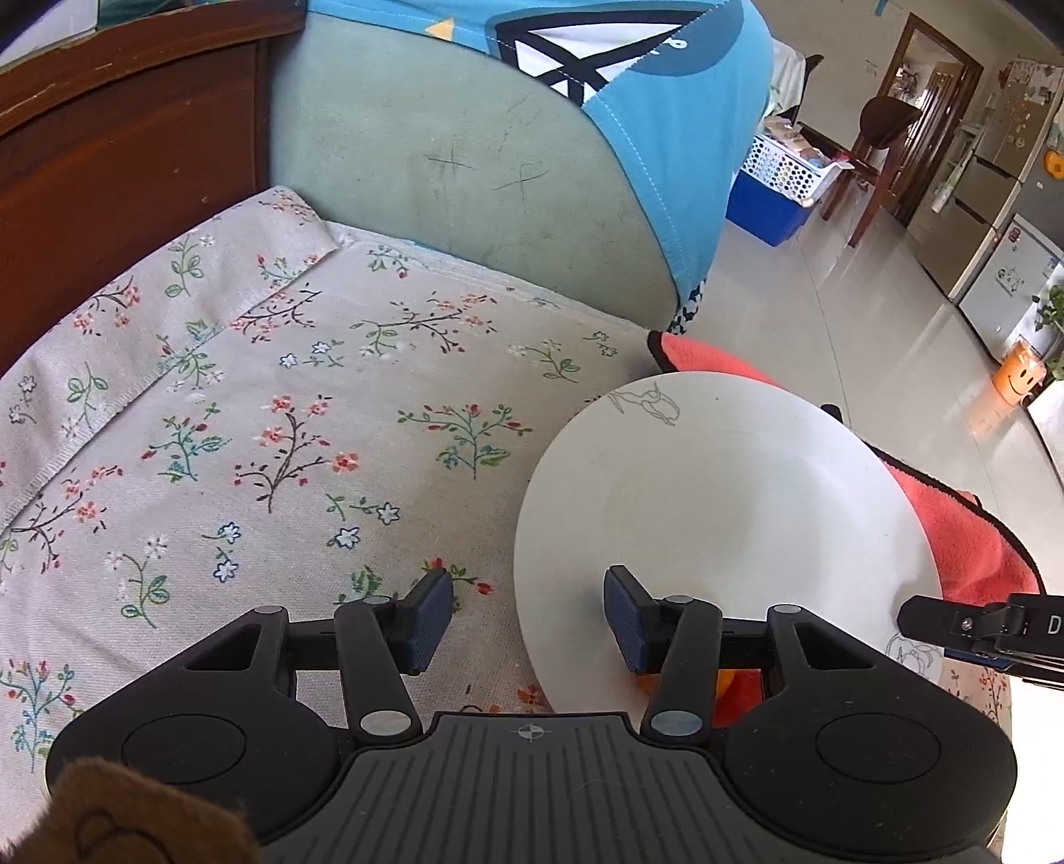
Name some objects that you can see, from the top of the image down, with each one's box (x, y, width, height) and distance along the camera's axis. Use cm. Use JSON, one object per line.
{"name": "blue printed cloth", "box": [309, 0, 464, 331], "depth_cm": 20.1}
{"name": "wooden chair", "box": [803, 96, 118, 151], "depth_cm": 142.6}
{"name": "white plastic basket", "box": [742, 135, 99, 70], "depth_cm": 124.8}
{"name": "blue storage box", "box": [726, 171, 89, 76], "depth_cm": 138.2}
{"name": "white plate", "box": [514, 372, 427, 352], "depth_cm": 21.6}

